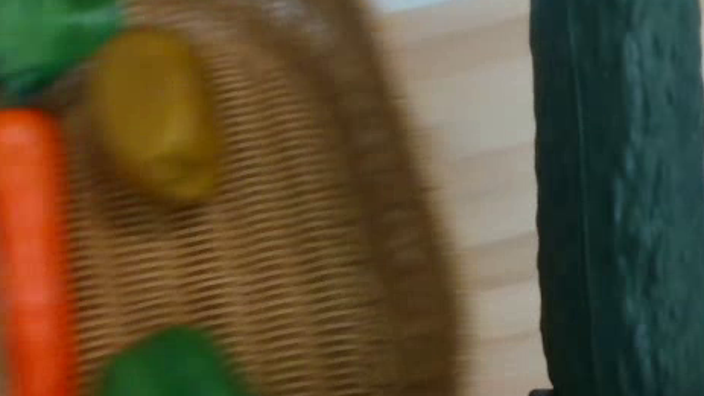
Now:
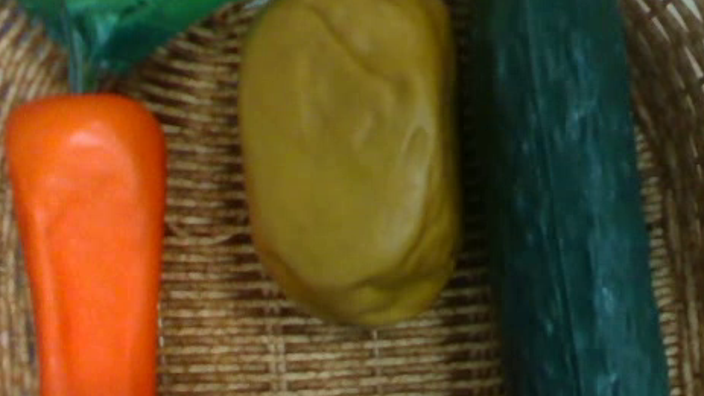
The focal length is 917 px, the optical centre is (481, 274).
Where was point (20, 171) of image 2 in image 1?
out of view
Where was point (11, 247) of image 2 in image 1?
out of view
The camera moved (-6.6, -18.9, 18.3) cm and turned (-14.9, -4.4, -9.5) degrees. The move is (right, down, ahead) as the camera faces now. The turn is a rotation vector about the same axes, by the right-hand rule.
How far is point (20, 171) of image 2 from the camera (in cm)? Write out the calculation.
Same point in image 1: out of view, so can't triangulate
Depth by eye ≈ 23.3 cm
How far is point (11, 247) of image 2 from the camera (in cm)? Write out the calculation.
Same point in image 1: out of view, so can't triangulate
Depth by eye ≈ 26.1 cm
